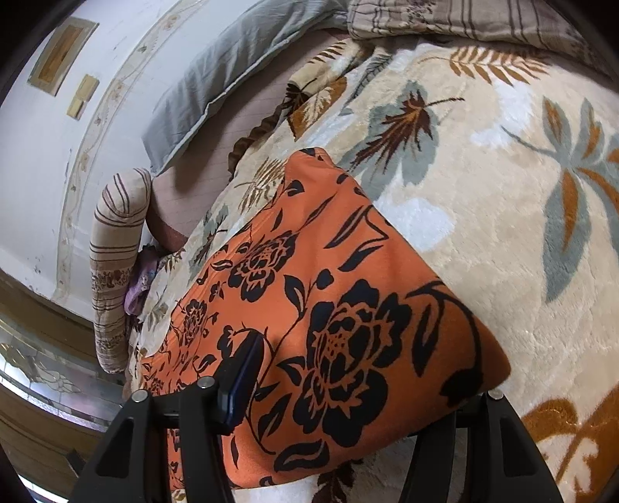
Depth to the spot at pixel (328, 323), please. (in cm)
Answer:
11.2 cm.
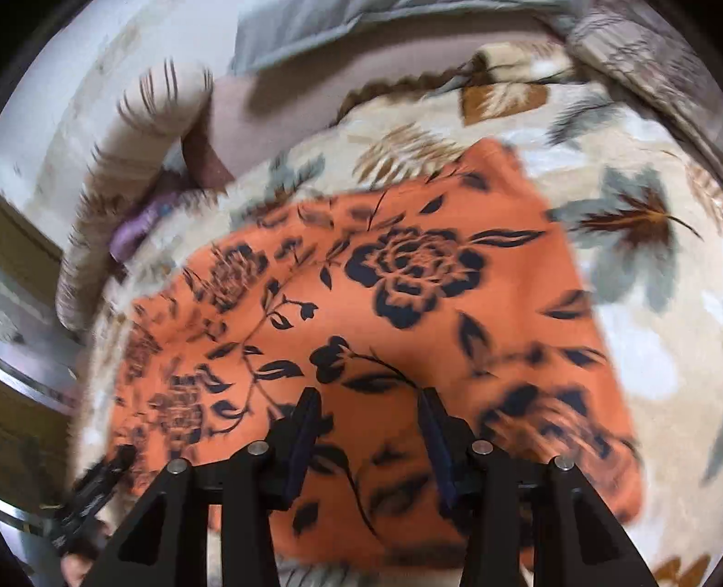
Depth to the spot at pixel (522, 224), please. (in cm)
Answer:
15.1 cm.
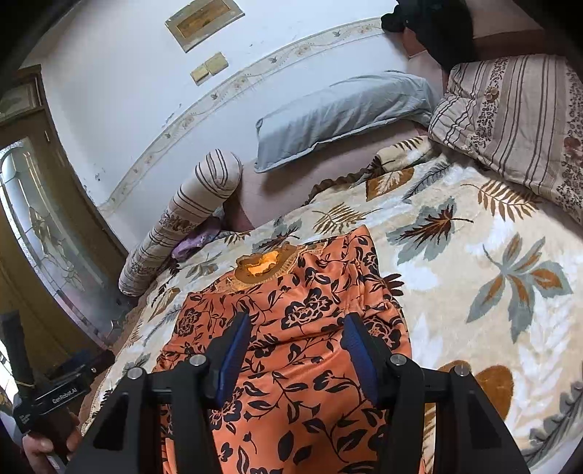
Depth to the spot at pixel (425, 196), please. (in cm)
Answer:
38.7 cm.
